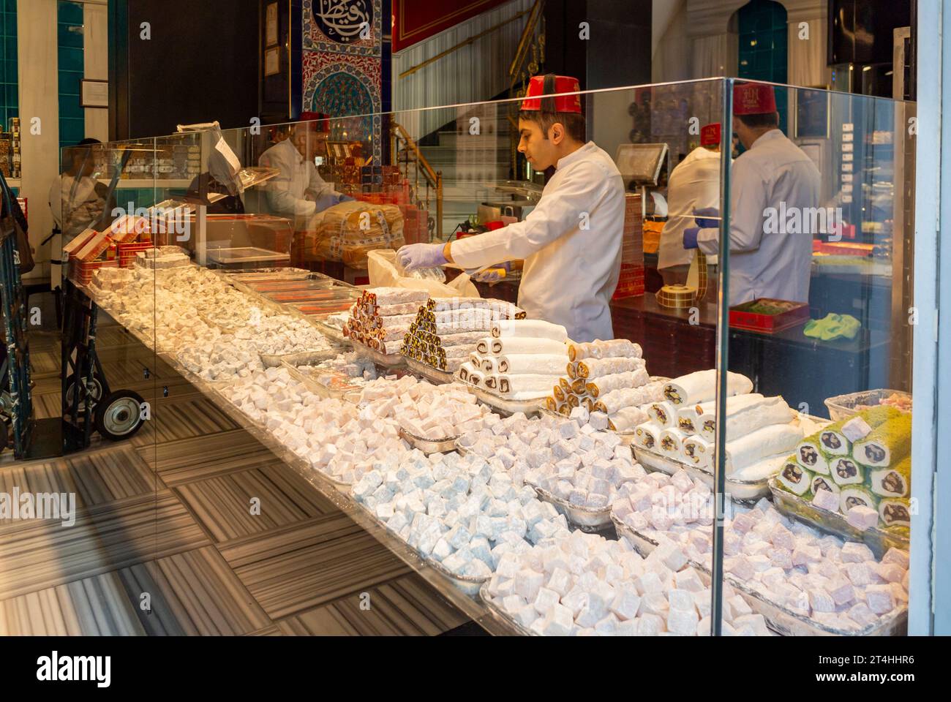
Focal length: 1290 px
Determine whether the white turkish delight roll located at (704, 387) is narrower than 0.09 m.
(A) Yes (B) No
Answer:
(A) Yes
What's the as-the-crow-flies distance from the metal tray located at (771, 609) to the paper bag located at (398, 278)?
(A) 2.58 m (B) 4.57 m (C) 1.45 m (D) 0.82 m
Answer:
(C) 1.45 m
